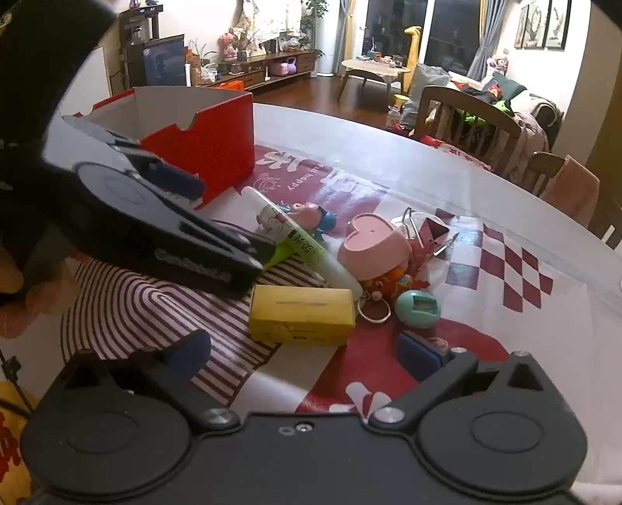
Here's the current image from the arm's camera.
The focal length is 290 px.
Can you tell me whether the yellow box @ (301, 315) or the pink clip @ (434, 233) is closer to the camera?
yellow box

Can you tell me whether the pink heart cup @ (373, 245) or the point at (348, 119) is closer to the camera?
pink heart cup @ (373, 245)

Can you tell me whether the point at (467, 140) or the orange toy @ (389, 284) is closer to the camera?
orange toy @ (389, 284)

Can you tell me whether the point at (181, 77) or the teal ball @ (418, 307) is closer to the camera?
teal ball @ (418, 307)

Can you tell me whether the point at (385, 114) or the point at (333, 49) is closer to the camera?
point at (385, 114)

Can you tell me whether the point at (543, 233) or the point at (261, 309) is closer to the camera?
point at (261, 309)

